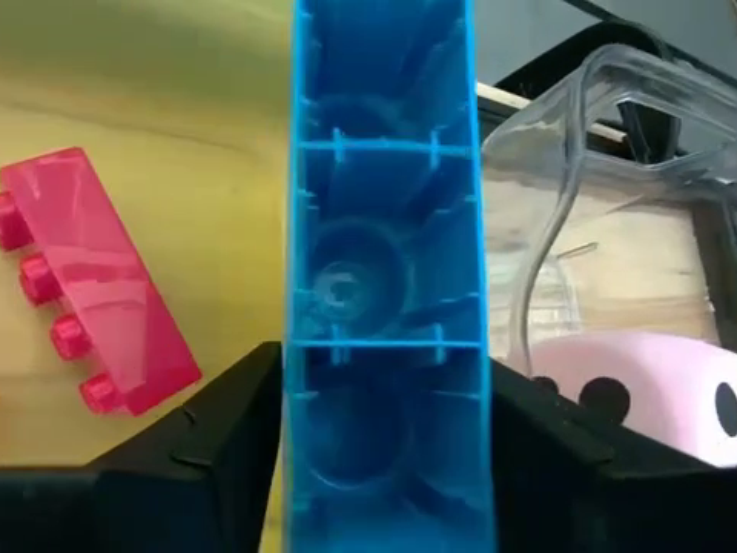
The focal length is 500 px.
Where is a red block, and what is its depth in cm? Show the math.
Position in the image: (52, 214)
Opposite edges: (22, 162), (152, 406)
Apparent size = √((152 - 22)² + (406 - 162)²) = 276 px
True size ≈ 6.2 cm
Distance from the camera = focal length × true size / apparent size = 500 × 6.2 / 276 = 11.2 cm
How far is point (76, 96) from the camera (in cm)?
14.7
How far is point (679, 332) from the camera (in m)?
0.312
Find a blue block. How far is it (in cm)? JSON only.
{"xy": [387, 466], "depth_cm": 10.7}
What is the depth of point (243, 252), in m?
0.170
